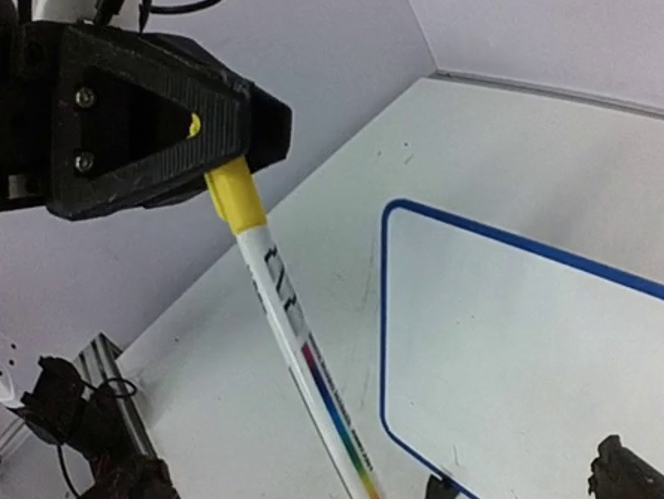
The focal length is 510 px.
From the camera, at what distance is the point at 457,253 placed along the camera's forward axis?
305mm

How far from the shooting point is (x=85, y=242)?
68.3cm

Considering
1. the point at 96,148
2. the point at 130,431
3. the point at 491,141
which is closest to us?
the point at 96,148

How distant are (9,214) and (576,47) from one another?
81.0 centimetres

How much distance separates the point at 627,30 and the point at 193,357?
2.300 ft

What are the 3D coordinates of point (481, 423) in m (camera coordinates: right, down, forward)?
(0.098, 0.117, 0.321)

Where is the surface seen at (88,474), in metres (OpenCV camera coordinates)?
(-0.322, 0.293, 0.581)

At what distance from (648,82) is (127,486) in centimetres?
69.7

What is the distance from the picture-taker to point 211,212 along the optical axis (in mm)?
777

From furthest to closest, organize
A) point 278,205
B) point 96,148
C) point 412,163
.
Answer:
point 278,205 > point 412,163 > point 96,148

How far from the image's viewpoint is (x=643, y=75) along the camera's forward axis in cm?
55.0

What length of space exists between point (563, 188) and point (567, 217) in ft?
0.156

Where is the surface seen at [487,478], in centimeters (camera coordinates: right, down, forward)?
(10.6, 16.3, 32.6)

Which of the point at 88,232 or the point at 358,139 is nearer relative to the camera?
the point at 88,232

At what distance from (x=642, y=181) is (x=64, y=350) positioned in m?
0.819

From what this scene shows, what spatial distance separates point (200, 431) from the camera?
560mm

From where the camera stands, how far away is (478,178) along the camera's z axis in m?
0.625

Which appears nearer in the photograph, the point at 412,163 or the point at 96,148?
the point at 96,148

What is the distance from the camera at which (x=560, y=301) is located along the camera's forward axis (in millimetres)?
250

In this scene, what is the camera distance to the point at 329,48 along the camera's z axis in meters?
0.790

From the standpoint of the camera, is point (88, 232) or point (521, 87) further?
point (521, 87)

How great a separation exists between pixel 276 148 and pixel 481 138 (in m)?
0.588

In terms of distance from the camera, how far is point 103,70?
15.2 cm
